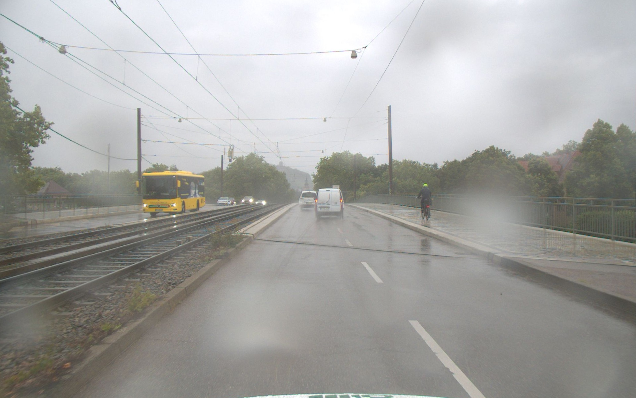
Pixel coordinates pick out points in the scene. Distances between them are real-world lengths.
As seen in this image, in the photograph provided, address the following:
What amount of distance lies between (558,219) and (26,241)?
18400 millimetres

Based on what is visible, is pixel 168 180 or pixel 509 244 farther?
pixel 168 180

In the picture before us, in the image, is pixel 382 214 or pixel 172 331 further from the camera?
pixel 382 214

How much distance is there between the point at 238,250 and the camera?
14.1 metres

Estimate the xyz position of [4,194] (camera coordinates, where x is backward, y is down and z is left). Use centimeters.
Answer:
(-3587, -10, 2135)

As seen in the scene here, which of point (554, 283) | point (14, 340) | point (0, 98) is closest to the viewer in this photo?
point (14, 340)

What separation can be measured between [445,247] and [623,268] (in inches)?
246

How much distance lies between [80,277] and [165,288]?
9.43 feet

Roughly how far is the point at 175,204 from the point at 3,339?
34.9m

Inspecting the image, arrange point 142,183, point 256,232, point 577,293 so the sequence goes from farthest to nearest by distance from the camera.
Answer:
point 142,183
point 256,232
point 577,293

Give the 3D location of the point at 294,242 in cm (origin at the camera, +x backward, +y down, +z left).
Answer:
(-1775, 149, 96)

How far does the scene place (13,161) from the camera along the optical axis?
113ft

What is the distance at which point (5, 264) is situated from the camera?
11382 millimetres

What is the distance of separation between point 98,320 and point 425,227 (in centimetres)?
1800

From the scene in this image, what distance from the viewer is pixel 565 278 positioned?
9.59 metres

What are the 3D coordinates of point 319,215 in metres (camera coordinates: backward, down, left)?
(-30.71, 1.05, 0.23)

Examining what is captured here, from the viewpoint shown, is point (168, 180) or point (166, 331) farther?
point (168, 180)

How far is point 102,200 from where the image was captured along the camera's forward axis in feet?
171

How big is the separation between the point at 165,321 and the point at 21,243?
1223 centimetres

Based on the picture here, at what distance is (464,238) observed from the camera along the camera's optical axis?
17298mm

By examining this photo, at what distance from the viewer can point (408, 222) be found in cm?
2689

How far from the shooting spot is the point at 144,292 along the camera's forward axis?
711 centimetres

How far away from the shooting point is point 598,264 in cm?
1109
